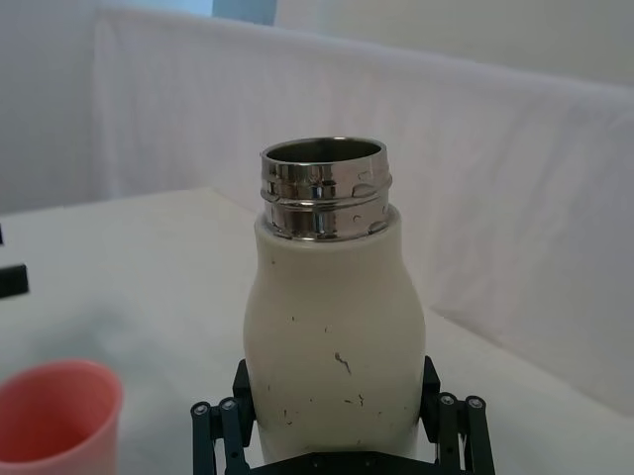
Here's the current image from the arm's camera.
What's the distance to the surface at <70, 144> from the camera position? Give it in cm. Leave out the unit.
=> 88
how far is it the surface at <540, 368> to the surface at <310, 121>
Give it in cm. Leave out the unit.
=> 43
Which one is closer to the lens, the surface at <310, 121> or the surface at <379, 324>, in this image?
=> surface at <379, 324>
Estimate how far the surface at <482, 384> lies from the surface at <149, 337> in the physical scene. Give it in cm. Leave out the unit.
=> 34
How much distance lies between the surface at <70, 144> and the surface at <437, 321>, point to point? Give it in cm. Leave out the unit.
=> 88
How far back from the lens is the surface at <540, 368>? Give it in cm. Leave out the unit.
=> 44
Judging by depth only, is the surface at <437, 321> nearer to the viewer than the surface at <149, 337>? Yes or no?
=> no
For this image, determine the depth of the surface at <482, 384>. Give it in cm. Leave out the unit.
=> 40
